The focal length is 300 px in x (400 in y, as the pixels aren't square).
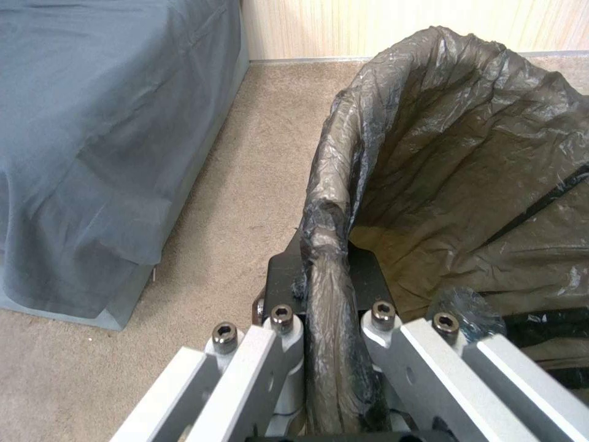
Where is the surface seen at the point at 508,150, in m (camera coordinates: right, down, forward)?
(0.135, -0.036, 0.189)

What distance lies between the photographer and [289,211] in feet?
2.075

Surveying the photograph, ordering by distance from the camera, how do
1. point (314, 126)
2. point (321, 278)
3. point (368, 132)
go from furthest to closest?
point (314, 126), point (368, 132), point (321, 278)

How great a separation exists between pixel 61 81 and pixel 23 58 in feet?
0.379

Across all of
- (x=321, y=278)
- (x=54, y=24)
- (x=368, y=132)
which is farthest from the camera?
(x=54, y=24)

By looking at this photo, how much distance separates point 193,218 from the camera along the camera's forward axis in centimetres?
64.0

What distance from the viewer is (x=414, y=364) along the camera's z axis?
8.3 centimetres

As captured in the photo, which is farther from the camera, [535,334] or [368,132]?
[535,334]

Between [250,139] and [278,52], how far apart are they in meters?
0.318

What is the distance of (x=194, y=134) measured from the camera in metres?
0.578

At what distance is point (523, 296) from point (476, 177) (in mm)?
66

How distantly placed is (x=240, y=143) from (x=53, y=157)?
0.463 meters

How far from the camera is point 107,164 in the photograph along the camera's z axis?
383 mm

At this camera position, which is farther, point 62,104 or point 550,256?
point 62,104

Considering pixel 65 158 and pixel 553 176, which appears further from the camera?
pixel 65 158

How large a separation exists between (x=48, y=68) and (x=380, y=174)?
0.477 metres

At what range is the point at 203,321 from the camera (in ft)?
1.669

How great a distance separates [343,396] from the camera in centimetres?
9.1

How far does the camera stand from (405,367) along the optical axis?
87 mm

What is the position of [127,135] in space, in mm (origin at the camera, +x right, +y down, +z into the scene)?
(-231, -93, 412)

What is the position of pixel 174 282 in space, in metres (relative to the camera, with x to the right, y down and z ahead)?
(-0.221, 0.079, 0.553)

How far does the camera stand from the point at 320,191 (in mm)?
124

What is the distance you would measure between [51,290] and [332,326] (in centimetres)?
41.3
